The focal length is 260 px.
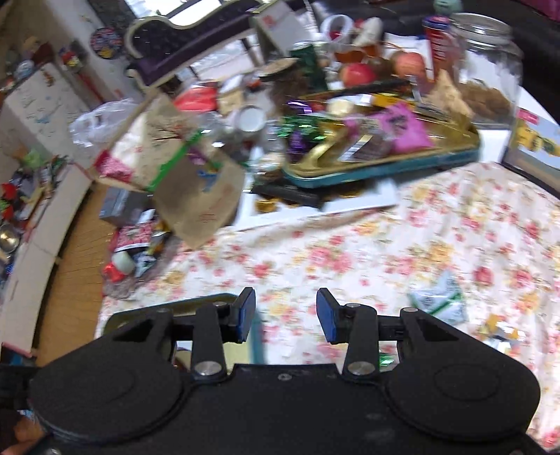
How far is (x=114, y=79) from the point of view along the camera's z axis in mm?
1608

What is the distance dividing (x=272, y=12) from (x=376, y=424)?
65.5cm

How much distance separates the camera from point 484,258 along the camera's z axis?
22.7 cm

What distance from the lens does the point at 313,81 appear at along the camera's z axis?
449 millimetres

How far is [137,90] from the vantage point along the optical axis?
181.0 centimetres

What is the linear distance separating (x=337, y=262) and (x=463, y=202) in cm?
17.6

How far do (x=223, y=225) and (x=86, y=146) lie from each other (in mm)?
285

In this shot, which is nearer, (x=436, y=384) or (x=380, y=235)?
(x=436, y=384)

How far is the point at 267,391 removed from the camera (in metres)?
0.05

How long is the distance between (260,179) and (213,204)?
79 mm

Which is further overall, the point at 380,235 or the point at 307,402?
the point at 380,235

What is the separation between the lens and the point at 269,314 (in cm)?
29.9

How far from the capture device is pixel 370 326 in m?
0.08

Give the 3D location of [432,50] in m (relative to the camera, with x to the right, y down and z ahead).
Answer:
(0.272, -0.333, 0.343)

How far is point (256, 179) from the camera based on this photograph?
1.256 feet

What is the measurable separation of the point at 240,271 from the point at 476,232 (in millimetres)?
305

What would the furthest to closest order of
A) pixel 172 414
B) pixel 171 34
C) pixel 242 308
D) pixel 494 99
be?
pixel 171 34
pixel 494 99
pixel 242 308
pixel 172 414

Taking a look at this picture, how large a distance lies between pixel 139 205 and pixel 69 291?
4.024ft

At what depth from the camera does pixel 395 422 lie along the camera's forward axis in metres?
0.04

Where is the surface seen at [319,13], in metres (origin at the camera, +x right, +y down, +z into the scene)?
(0.165, -1.080, 0.959)

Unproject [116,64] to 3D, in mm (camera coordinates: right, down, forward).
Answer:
(-1504, -1460, 1591)

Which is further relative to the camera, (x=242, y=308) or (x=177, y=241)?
(x=177, y=241)

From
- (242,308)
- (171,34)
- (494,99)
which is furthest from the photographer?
(171,34)
